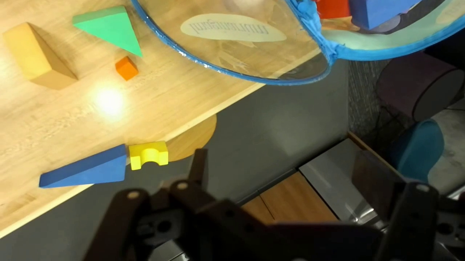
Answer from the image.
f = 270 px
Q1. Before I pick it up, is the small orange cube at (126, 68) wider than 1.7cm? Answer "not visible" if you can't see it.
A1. yes

